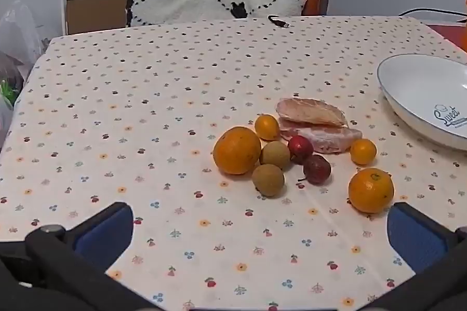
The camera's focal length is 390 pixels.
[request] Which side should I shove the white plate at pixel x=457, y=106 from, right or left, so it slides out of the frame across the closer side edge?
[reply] left
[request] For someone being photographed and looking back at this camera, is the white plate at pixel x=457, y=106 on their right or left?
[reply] left
